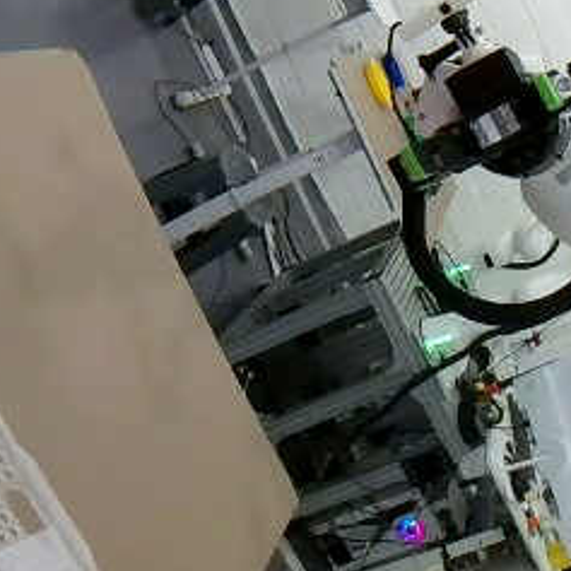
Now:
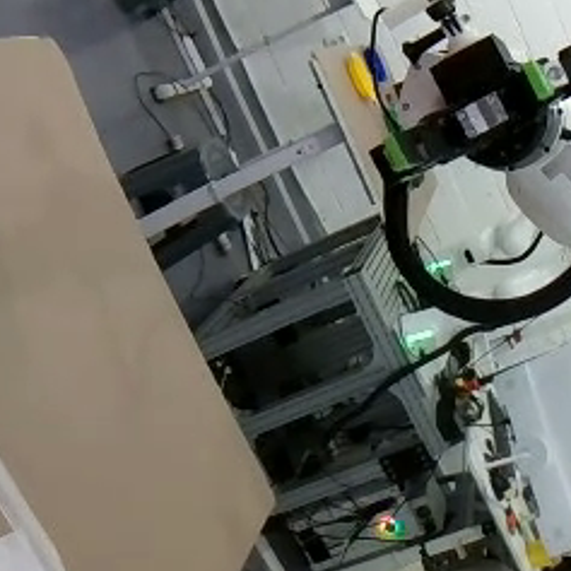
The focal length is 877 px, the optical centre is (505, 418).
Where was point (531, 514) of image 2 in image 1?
[551, 516]
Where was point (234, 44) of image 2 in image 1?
[253, 52]
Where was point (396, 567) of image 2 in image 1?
[417, 569]
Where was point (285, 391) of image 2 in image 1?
[307, 395]
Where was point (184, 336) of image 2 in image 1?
[209, 341]
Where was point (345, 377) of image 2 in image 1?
[367, 380]
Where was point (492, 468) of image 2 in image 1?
[513, 470]
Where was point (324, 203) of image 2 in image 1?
[344, 209]
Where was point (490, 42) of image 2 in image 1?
[502, 53]
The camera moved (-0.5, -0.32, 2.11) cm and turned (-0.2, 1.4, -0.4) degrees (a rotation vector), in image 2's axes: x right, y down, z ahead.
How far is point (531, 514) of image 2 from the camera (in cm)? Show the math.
Match in image 1: (551, 516)
Lens distortion: small
With the camera's turn undone = (551, 516) rotated by (0.2, -1.4, 0.4) degrees = (529, 513)
Shift in x = 529 − 531 = -2 px, too small to triangulate
Depth by eye ≈ 260.2 cm
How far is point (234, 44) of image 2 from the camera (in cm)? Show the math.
Match in image 1: (253, 52)
Lens distortion: too large to triangulate
Depth by eye ≈ 366.8 cm
